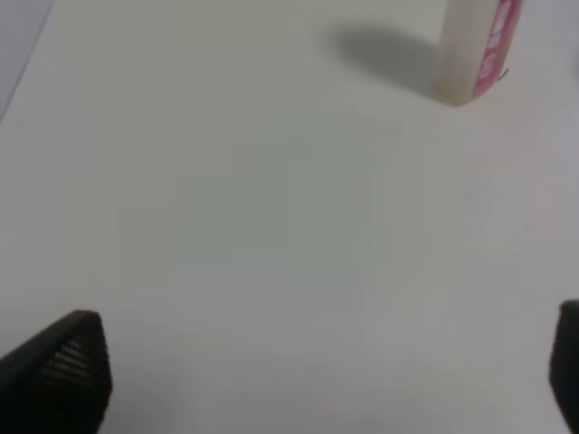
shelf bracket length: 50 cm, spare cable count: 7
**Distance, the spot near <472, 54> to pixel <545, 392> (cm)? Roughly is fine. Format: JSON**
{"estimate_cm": 25}

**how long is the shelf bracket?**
the shelf bracket is 50 cm long.

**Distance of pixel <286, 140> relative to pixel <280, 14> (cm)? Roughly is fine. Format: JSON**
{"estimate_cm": 19}

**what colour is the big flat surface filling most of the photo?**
it's a pale whitish grey.

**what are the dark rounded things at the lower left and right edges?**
they look like the fingers of the gripper.

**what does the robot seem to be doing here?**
maybe reaching for something, but it's unclear

